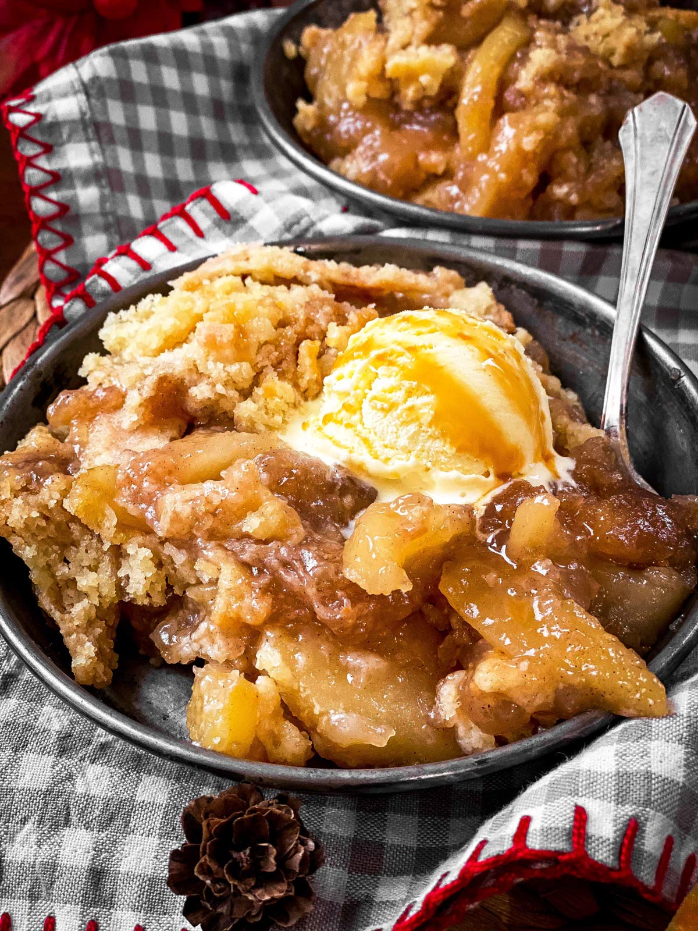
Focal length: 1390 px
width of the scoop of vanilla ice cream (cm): 5.3
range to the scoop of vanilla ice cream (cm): 29.9
